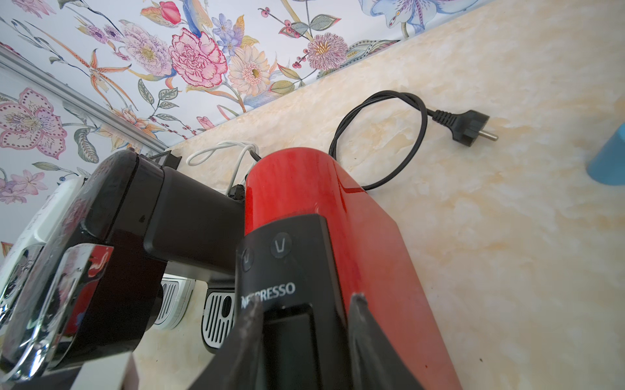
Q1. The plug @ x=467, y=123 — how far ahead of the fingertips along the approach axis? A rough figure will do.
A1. 197 millimeters.

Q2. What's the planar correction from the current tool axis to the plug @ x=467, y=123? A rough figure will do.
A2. Right: 187 millimeters, up: 36 millimeters.

